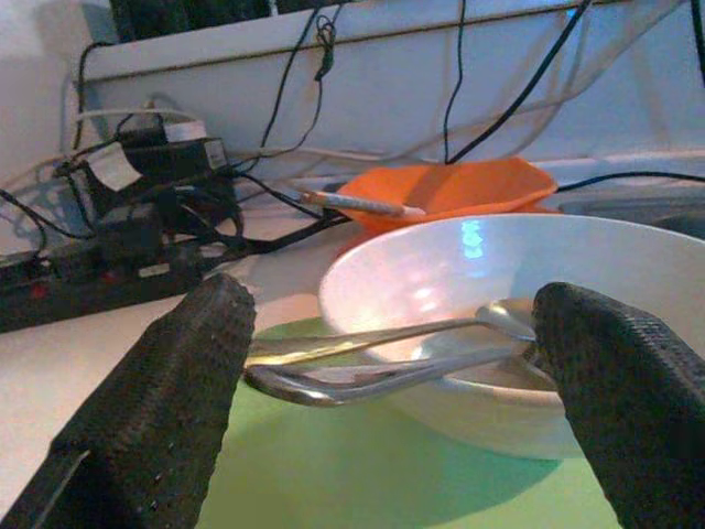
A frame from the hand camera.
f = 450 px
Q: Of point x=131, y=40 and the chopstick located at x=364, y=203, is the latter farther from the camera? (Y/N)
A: N.
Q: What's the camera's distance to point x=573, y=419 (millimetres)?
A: 82 mm, roughly.
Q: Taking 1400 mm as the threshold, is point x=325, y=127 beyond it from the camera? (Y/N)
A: N.
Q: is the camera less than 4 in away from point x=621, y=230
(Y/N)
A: N.
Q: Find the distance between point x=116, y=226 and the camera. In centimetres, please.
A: About 35.6 cm.
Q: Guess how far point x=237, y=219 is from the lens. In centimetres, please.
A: Roughly 45.3 cm.
